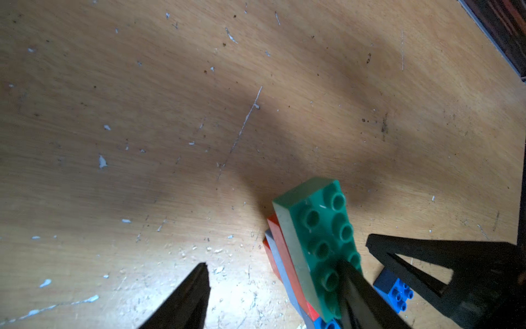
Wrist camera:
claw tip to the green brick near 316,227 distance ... 0.03 m
